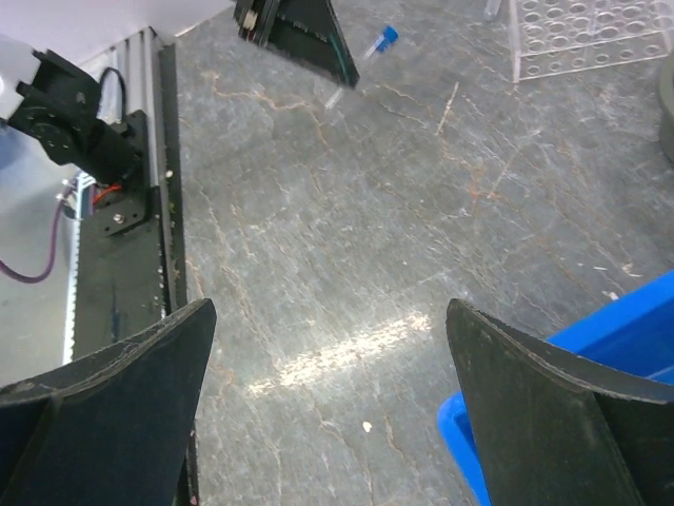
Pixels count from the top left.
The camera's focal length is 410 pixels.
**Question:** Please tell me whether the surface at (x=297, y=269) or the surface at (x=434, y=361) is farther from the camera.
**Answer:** surface at (x=297, y=269)

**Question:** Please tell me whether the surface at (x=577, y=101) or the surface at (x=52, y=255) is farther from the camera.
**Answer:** surface at (x=52, y=255)

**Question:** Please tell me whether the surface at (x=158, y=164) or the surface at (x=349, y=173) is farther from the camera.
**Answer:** surface at (x=158, y=164)

